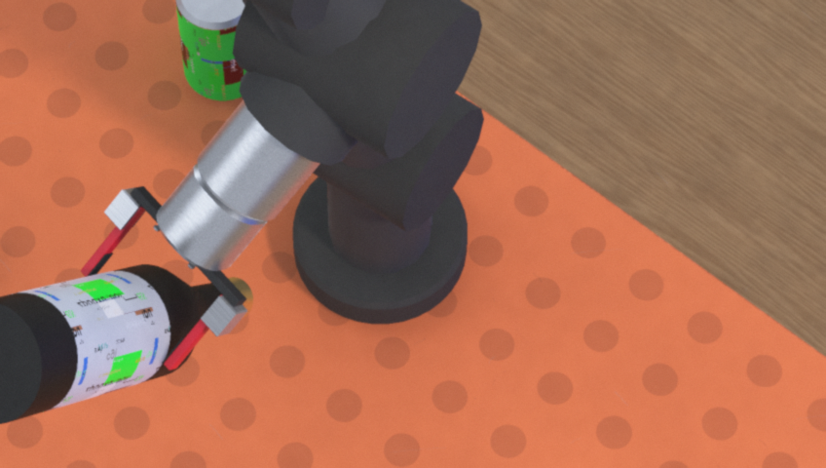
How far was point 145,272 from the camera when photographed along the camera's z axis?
1905 millimetres

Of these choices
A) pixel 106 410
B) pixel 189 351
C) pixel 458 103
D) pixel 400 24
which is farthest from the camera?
pixel 106 410

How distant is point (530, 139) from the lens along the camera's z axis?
11.050ft

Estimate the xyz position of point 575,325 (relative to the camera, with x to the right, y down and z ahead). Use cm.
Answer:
(12.9, 7.2, 230.2)

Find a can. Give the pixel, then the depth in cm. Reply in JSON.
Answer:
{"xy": [210, 47], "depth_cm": 230.9}

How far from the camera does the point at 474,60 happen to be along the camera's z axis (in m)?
3.415

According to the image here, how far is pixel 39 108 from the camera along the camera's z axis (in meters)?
2.386

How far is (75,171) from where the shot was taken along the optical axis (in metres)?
2.360

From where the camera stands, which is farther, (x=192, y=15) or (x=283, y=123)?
(x=192, y=15)

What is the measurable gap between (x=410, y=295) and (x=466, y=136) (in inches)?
7.09

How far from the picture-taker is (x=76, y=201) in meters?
2.347

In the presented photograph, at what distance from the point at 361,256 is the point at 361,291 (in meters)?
0.030

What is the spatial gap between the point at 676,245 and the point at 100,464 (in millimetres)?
1205

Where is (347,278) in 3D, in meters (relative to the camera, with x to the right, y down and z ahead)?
(-0.052, 0.035, 2.279)

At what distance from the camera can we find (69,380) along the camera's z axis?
70.29 inches

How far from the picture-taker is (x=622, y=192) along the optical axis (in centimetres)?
333.8

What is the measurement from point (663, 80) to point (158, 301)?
63.29 inches
